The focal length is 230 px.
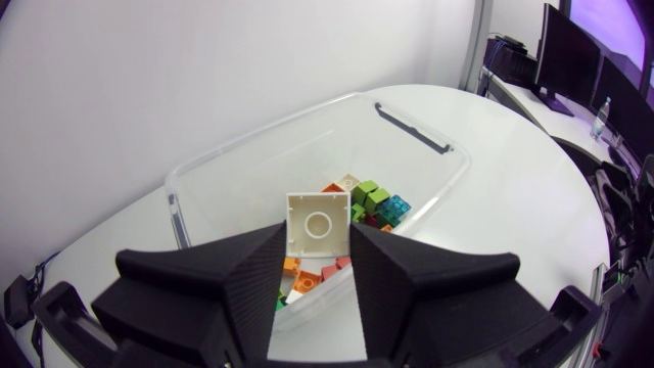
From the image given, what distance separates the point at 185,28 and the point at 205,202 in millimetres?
322

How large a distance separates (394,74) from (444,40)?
454 mm

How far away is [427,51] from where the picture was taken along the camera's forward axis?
0.871 m

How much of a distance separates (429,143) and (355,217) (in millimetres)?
149

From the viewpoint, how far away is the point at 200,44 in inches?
13.96

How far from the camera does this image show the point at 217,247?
6.2 cm

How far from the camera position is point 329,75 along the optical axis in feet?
2.008

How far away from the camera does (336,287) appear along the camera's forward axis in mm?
130

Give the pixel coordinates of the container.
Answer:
[437, 171]

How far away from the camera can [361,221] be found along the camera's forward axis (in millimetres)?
340

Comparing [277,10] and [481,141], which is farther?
[481,141]

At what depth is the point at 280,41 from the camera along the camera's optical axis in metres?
0.461

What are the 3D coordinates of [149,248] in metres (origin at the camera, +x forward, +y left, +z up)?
(0.319, 0.303, -0.149)

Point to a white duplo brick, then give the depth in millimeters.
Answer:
(318, 224), 112 millimeters

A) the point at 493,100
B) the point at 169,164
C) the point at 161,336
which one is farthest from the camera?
the point at 493,100

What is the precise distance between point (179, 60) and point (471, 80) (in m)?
0.973

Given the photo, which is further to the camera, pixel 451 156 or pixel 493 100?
pixel 493 100

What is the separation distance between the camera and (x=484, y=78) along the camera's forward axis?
3.471 feet

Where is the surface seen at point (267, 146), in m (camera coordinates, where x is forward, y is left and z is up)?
(0.265, 0.058, 0.023)
